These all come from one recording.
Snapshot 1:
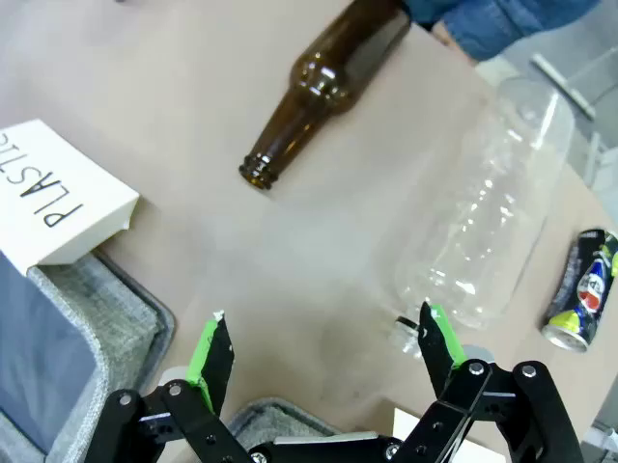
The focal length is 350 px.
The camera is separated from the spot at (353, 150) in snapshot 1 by 0.263 m.
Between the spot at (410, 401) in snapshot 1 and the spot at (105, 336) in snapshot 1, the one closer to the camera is the spot at (105, 336) in snapshot 1.
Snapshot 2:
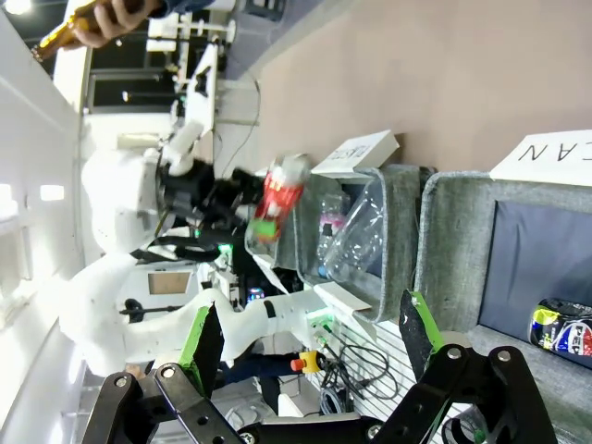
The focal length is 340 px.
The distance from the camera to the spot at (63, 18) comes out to 3.829 m.
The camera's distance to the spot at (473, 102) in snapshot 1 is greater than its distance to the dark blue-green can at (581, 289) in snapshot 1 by 0.043 m.
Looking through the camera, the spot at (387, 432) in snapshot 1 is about 0.245 m away.
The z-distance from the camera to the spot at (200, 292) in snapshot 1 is 0.241 m.
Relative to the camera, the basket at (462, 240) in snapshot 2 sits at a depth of 0.380 m.
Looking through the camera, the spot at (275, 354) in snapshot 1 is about 0.242 m away.
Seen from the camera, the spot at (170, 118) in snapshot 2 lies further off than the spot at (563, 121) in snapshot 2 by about 5.248 m.
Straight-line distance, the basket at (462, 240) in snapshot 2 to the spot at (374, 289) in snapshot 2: 0.226 m.
